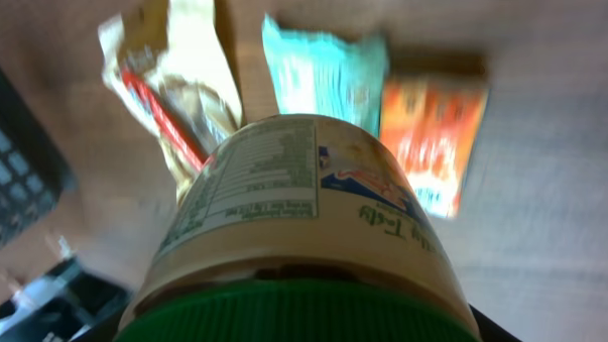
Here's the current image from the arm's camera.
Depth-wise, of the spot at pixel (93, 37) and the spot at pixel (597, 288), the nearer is the spot at pixel (597, 288).
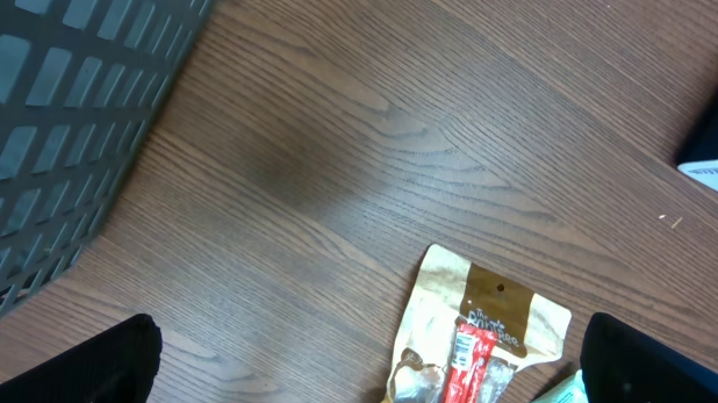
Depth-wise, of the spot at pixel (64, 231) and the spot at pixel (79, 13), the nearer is the spot at pixel (79, 13).
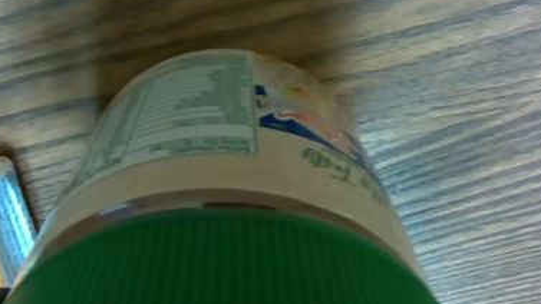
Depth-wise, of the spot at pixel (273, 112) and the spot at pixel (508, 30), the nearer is the spot at pixel (273, 112).
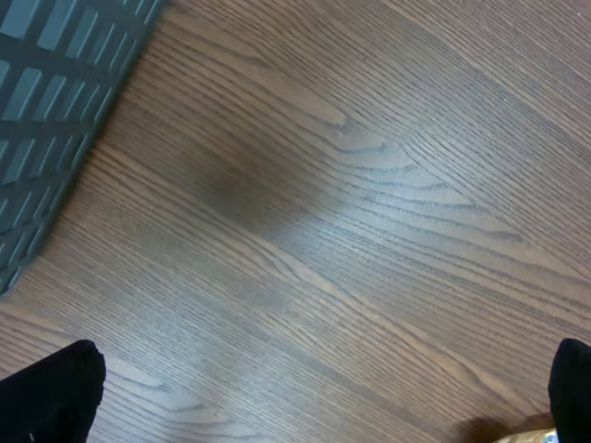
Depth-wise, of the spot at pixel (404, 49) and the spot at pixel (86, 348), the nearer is the spot at pixel (86, 348).
